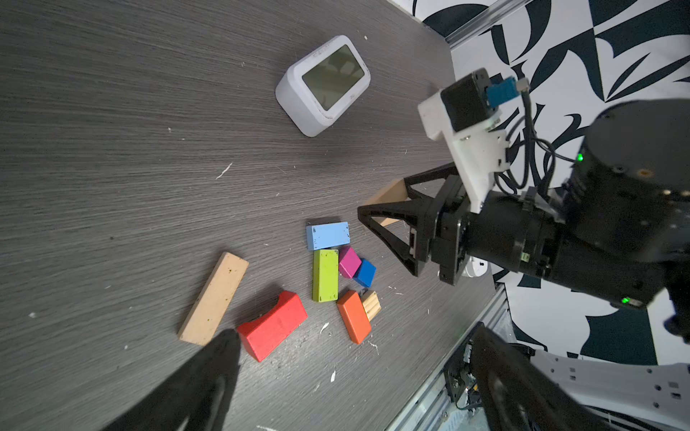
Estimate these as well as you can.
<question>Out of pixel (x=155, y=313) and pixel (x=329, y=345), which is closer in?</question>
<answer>pixel (x=155, y=313)</answer>
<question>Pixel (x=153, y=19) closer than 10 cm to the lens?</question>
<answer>Nope</answer>
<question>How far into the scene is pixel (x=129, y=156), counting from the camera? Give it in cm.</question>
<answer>20.3</answer>
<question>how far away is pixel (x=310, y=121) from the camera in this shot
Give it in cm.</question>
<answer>29.8</answer>
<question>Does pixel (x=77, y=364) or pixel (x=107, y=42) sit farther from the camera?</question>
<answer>pixel (x=107, y=42)</answer>
